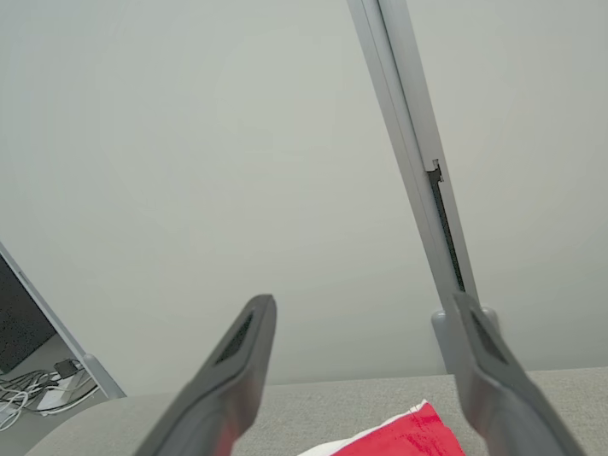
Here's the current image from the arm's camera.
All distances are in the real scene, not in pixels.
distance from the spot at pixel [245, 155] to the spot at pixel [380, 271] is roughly 12 inches
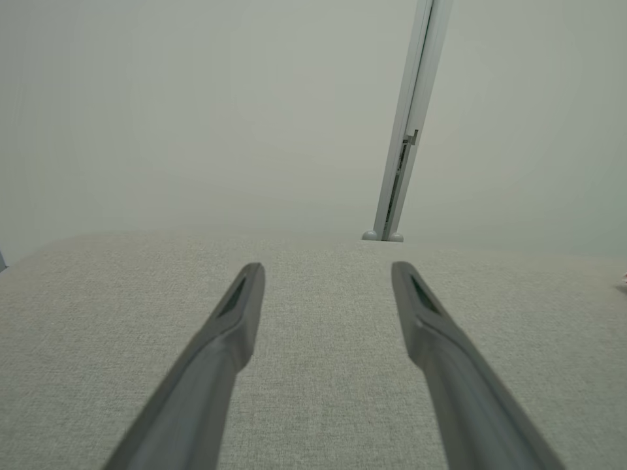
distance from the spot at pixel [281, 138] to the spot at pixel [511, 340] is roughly 24 inches
